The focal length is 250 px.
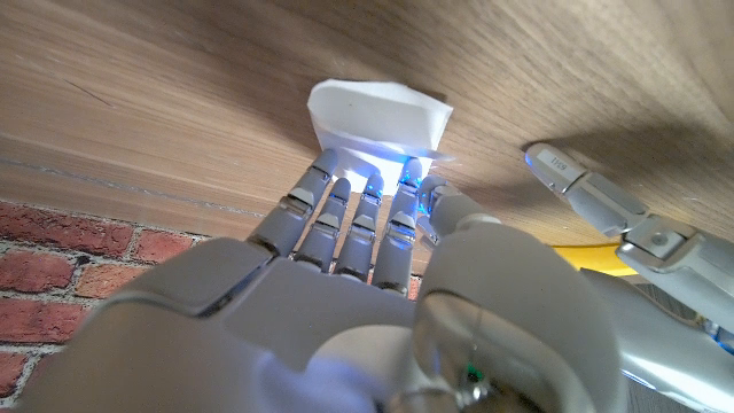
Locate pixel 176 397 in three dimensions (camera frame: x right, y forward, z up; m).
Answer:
(-0.033, 0.043, -0.029)

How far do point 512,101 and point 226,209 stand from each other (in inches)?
13.83

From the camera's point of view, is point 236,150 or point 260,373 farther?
point 236,150

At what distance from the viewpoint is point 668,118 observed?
123mm

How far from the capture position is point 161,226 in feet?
1.650

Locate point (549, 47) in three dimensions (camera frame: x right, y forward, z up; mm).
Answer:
(68, 97, 59)

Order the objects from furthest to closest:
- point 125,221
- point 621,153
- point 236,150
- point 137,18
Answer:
point 125,221, point 236,150, point 621,153, point 137,18

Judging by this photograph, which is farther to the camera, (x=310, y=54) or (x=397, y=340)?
(x=310, y=54)

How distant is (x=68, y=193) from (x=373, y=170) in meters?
0.466

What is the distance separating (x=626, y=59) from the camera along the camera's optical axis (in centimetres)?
9.8

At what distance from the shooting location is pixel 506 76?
0.111m

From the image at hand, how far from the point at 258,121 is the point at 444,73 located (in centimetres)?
11.2

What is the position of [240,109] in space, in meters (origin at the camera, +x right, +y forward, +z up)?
(-0.077, 0.149, 0.057)

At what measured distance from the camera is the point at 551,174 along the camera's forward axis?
148 mm

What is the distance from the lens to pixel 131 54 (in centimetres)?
12.0

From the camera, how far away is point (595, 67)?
0.103 m

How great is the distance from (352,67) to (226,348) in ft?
0.357

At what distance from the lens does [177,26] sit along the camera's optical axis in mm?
105

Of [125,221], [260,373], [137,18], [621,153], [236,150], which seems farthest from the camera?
[125,221]

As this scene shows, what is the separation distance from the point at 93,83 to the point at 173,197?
212 mm

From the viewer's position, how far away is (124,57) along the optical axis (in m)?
0.122

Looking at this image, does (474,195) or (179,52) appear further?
(474,195)

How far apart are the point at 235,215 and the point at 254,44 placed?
0.309m
